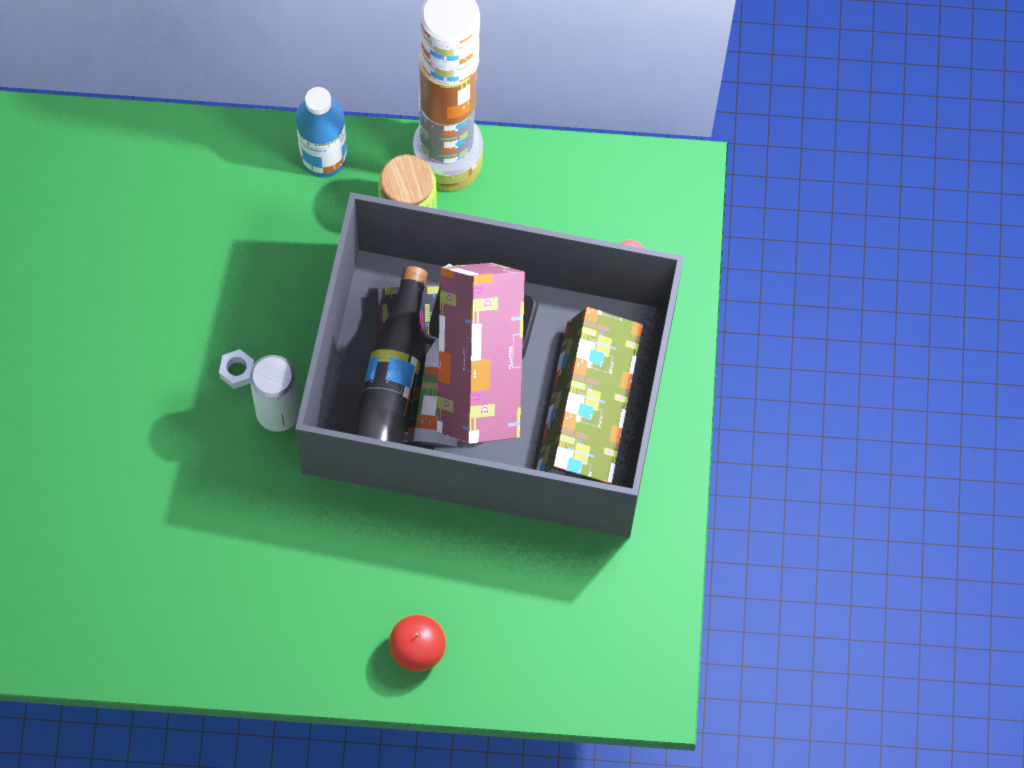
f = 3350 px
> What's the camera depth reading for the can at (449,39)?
3.72 m
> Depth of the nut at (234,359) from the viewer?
4.04 m
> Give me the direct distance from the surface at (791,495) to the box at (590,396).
0.80 m
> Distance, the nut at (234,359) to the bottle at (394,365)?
0.21 m
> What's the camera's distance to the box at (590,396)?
3.95 m
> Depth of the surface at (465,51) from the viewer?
3.76 m
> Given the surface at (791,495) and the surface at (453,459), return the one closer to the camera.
the surface at (453,459)
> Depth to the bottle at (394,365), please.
3.95 m
